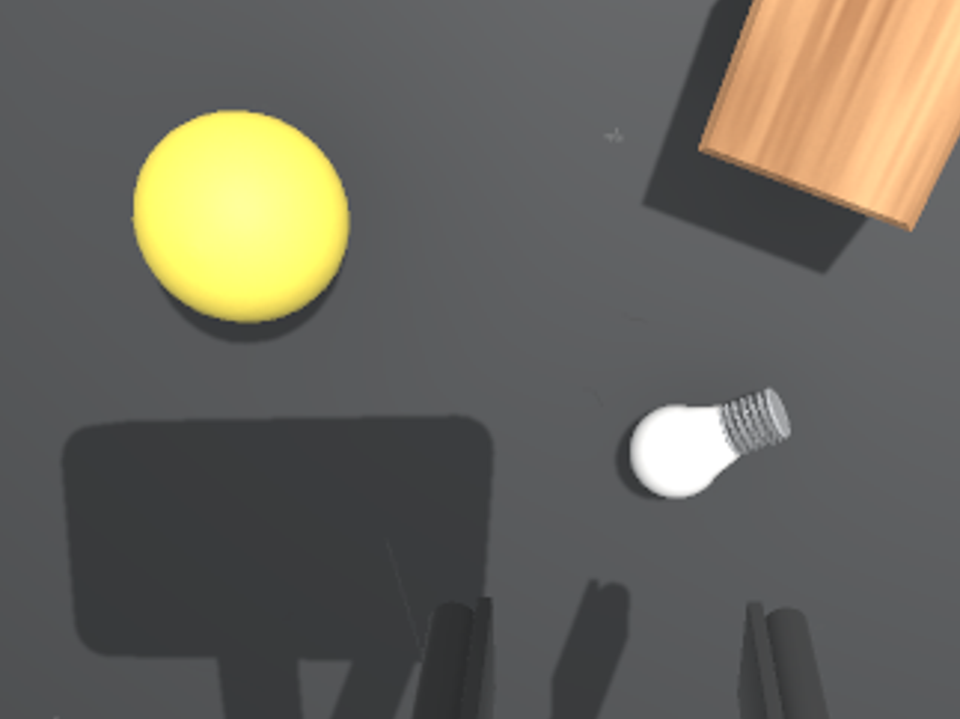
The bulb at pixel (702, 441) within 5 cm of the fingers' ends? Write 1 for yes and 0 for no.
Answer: 0
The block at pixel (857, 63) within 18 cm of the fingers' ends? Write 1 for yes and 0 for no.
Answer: 1
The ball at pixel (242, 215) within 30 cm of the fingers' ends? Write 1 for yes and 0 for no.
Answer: 1
